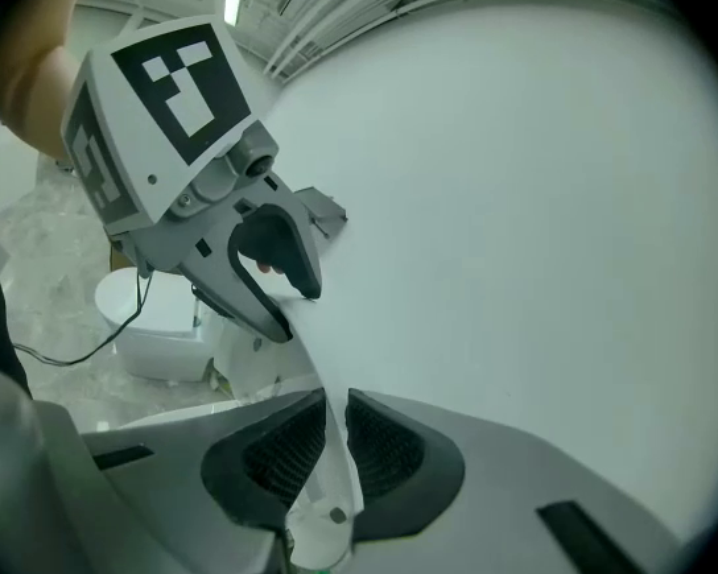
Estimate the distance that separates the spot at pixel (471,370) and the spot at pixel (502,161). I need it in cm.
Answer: 46.4 cm.
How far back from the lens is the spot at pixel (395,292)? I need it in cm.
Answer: 49.0 cm.
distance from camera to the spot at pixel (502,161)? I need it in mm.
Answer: 379 mm.
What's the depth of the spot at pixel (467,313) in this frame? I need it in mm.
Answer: 375 mm.
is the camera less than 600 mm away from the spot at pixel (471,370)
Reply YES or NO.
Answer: YES.
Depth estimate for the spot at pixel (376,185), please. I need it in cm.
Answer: 61.4 cm.
